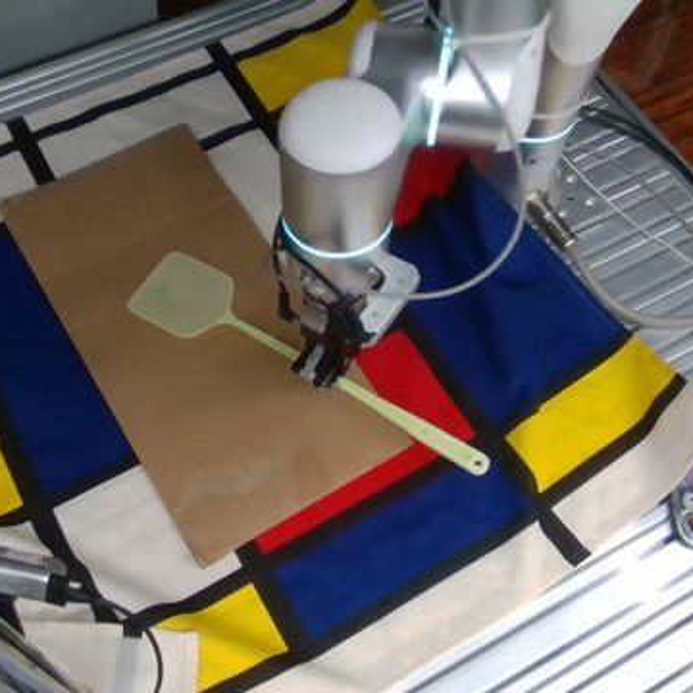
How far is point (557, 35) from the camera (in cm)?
92.8
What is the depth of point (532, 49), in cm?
72.9
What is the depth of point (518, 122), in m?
0.76
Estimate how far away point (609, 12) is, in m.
0.91
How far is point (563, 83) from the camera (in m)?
1.00
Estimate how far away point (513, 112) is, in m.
0.75
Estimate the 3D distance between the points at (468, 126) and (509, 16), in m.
0.10
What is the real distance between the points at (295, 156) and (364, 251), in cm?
12.7
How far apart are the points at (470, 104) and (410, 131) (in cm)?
6.4
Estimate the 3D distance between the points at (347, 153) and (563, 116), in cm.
49.1
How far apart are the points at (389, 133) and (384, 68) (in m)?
0.05
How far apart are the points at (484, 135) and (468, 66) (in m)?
0.06
